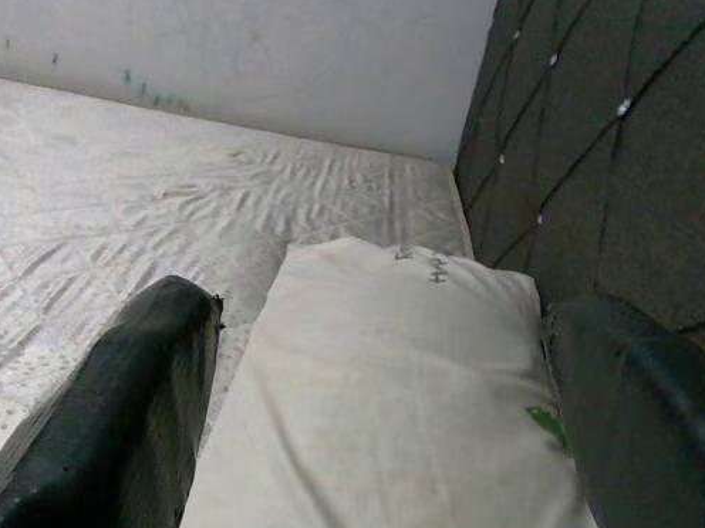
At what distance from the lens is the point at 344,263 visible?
69.0 centimetres

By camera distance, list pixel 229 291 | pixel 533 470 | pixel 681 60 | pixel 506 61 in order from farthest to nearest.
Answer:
1. pixel 506 61
2. pixel 229 291
3. pixel 681 60
4. pixel 533 470

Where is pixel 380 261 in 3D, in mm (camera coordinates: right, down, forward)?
(31, -2, 676)

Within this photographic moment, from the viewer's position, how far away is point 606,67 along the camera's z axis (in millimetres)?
637

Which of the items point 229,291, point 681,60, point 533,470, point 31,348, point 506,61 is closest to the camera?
point 533,470

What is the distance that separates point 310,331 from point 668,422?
49.0 centimetres

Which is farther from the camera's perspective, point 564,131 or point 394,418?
point 564,131

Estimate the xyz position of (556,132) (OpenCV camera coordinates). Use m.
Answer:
(0.259, -0.167, 0.753)

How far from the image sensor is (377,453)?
0.40 metres

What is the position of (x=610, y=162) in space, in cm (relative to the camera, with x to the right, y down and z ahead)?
(25.5, -10.0, 58.5)

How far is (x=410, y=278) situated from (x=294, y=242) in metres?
0.40

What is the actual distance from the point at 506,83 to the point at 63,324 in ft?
2.73

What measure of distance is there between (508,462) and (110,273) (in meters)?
0.62

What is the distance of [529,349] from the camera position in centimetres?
56.3

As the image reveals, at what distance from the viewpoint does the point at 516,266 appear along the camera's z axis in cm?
80.2

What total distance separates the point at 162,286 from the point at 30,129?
1338mm

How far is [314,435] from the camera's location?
41.3 centimetres

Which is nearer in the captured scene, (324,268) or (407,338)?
(407,338)

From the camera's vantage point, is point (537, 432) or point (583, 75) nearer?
point (537, 432)

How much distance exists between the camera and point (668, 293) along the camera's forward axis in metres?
0.44

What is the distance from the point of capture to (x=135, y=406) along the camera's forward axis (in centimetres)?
6.3

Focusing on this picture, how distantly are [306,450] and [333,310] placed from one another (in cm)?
19.9

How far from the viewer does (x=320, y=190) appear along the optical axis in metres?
1.19
